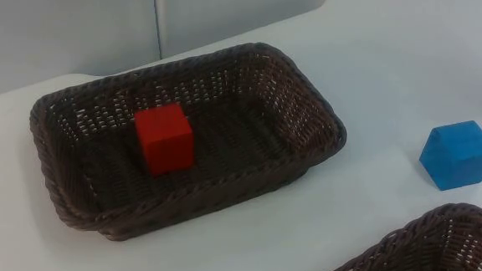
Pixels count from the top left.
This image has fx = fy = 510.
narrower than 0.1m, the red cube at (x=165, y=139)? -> yes
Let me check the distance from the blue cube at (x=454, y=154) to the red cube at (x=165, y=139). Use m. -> 0.293m
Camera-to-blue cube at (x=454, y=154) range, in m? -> 0.524m
